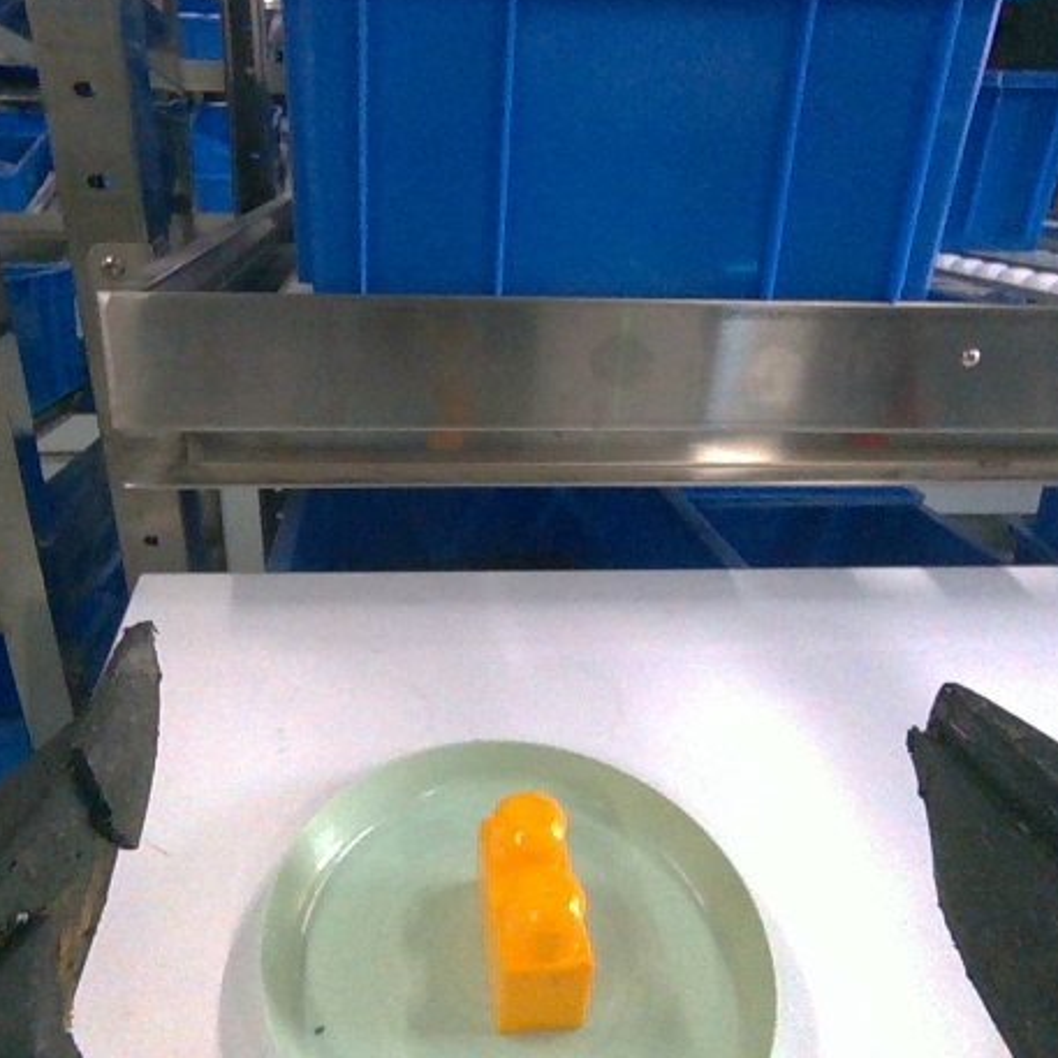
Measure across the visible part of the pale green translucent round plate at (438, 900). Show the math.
Real size ≈ 18.3 cm
Edge pixels: (267, 900), (751, 900)
Apparent size = 751 - 267 = 484 px
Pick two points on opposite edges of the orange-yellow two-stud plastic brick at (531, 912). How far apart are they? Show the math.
Real size ≈ 3.3 cm
Edge pixels: (485, 919), (584, 905)
Apparent size = √((584 - 485)² + (919 - 905)²) = 100 px
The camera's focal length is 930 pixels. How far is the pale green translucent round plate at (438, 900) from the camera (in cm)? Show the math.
Depth = focal length × real size / apparent size = 930 × 18.3 / 484 = 35.2 cm
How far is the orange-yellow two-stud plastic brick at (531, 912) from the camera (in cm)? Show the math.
Depth = focal length × real size / apparent size = 930 × 3.3 / 100 = 30.7 cm
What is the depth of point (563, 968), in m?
0.30
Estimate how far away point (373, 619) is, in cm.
52.2
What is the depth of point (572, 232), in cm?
44.9
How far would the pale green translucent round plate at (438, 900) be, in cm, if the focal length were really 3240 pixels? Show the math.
Depth = focal length × real size / apparent size = 3240 × 18.3 / 484 = 122.5 cm
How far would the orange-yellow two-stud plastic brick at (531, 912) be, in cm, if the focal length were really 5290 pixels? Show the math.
Depth = focal length × real size / apparent size = 5290 × 3.3 / 100 = 174.6 cm
